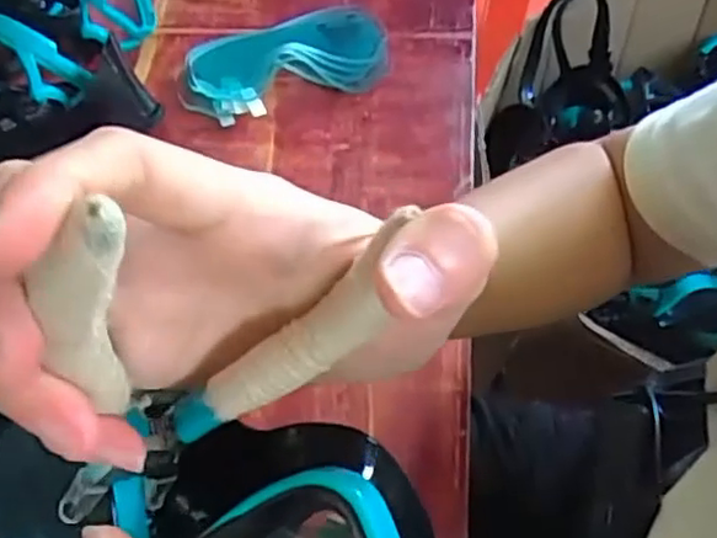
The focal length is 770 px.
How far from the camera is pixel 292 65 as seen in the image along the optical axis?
60.6cm

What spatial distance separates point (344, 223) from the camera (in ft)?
0.635

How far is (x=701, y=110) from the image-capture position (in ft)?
1.070

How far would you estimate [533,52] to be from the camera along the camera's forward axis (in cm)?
85.0

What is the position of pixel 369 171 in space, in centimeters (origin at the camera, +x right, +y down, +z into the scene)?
(0.7, -6.9, 53.9)

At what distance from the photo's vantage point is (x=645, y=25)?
924 mm

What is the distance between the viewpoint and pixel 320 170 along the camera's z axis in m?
0.544

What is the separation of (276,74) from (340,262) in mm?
447

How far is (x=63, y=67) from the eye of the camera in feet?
1.687

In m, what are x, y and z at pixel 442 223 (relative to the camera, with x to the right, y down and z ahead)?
(0.018, -0.010, 0.165)

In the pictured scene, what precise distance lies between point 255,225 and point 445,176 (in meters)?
0.371

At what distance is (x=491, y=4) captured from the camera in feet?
4.712

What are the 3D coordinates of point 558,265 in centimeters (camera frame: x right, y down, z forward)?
(9.0, -0.2, 35.2)

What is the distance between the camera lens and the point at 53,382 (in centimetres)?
15.8

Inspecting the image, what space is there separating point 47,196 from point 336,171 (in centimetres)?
41.8
